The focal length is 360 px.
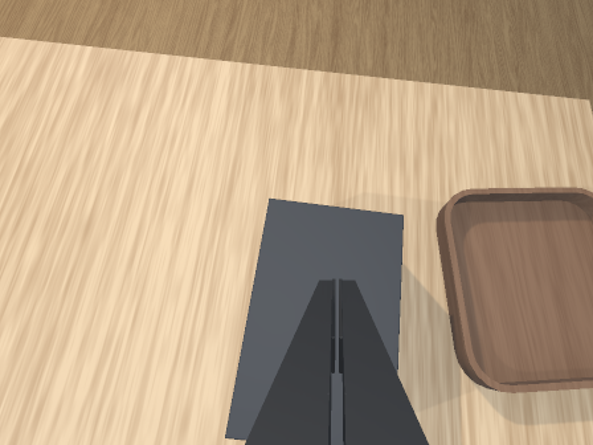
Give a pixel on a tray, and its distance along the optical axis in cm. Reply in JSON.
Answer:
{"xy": [542, 292], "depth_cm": 34.3}

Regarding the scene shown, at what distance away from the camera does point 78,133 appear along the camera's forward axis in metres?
0.421

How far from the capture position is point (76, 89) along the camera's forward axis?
44.0cm

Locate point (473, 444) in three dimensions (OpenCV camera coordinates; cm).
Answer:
(15.8, 19.4, 30.8)

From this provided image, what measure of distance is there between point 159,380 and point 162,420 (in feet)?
0.103

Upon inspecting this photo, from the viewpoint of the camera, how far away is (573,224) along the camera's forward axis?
0.364 meters

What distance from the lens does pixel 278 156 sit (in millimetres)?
405

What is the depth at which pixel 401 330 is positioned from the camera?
1.118 ft

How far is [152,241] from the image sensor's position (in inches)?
14.89

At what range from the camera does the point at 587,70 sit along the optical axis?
1.468 metres

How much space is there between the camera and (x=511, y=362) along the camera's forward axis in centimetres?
32.4

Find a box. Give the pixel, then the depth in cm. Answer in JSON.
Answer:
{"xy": [291, 281], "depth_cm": 27.7}

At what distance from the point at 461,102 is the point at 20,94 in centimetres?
51.5

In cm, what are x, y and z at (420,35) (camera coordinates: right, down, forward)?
(57.2, -85.1, 155.1)
